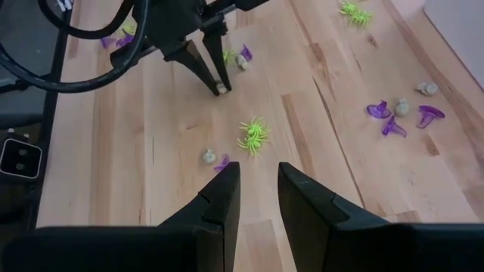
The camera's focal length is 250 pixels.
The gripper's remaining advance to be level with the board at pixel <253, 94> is 20.5 centimeters.
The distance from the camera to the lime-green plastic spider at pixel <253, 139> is 27.5 centimeters.
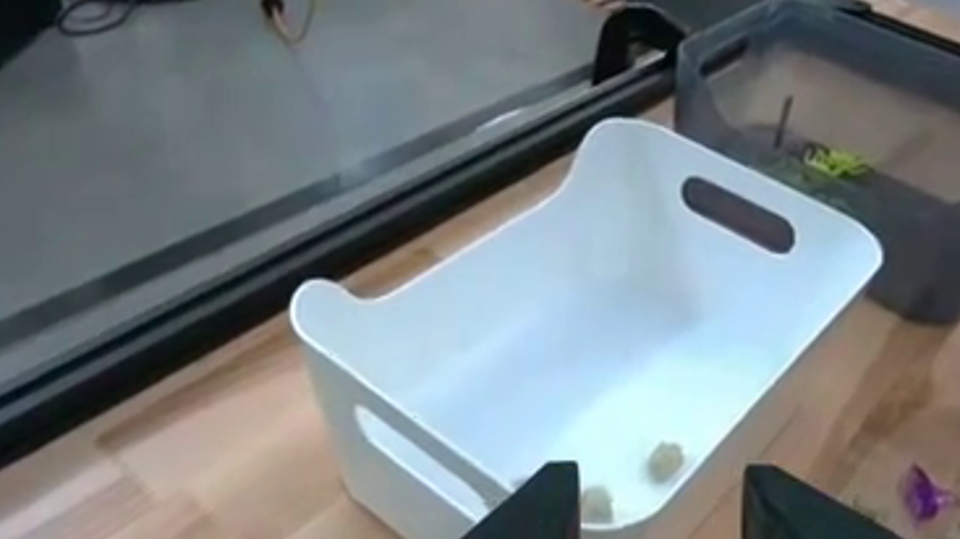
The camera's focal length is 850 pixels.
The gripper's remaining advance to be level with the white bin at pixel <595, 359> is 25.6 centimeters.
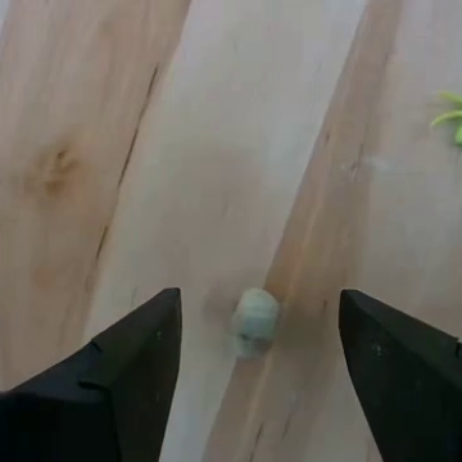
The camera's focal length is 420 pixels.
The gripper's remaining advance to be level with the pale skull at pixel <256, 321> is 0.5 centimeters.
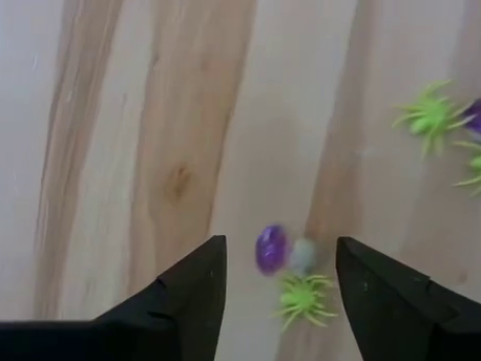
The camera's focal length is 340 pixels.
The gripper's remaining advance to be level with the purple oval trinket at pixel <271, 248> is 4.9 centimeters.
